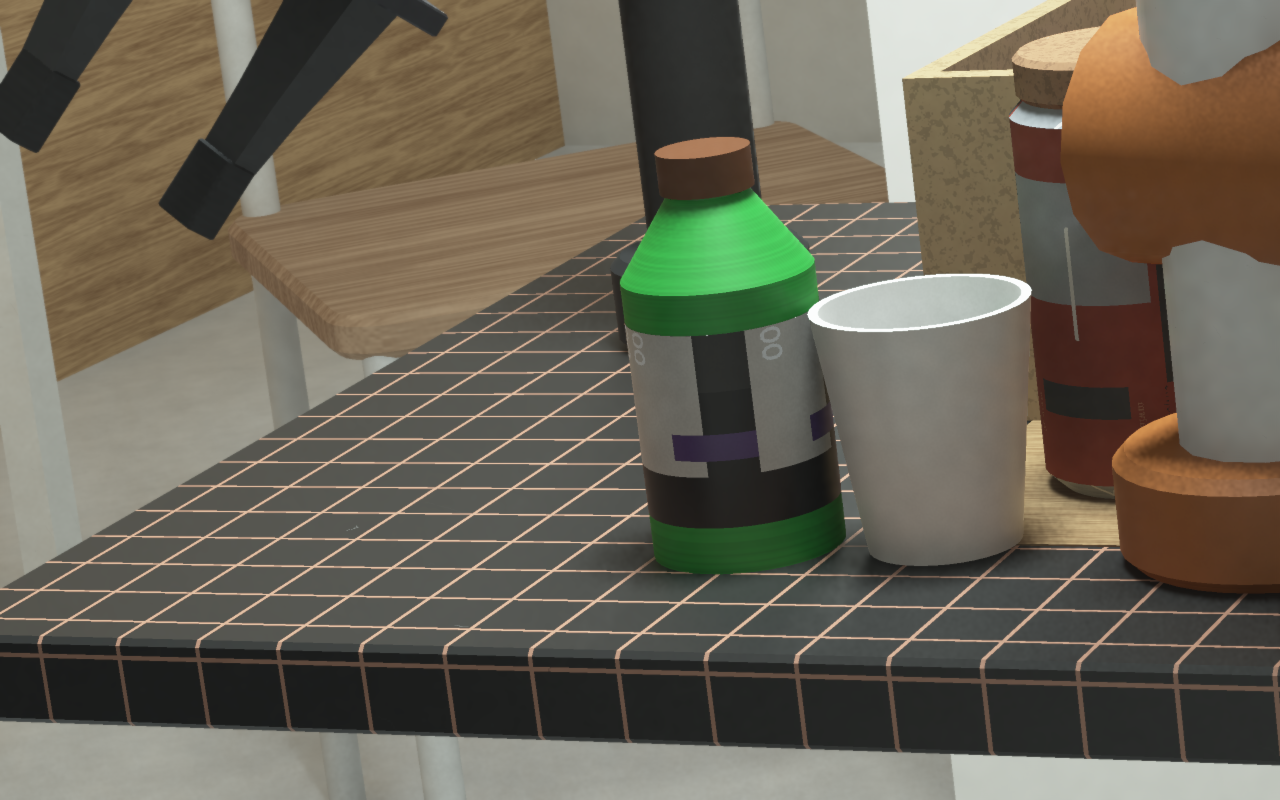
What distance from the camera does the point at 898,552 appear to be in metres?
1.424

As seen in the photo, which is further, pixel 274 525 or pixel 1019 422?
pixel 274 525

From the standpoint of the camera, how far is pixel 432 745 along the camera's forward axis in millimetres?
3060

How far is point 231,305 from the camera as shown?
5183 millimetres

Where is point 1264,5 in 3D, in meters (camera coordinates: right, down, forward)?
(0.180, -0.113, 1.324)

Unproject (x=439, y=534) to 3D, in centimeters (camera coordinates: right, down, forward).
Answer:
(-6.6, 4.5, 152.6)

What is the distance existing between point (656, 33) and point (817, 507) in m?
0.308

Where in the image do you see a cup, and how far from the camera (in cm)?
[931,411], 140.1 cm

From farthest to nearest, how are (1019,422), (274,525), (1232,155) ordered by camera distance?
1. (274,525)
2. (1019,422)
3. (1232,155)

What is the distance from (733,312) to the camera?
1419mm

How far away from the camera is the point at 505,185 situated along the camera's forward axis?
10.967ft

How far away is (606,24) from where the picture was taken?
5.762 meters

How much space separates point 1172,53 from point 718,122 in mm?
388

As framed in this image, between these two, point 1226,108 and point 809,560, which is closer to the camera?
point 1226,108

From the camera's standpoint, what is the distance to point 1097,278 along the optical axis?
56.74 inches

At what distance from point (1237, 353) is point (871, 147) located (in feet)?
13.952

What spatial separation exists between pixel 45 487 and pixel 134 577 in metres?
2.272

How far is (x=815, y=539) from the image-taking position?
1445mm
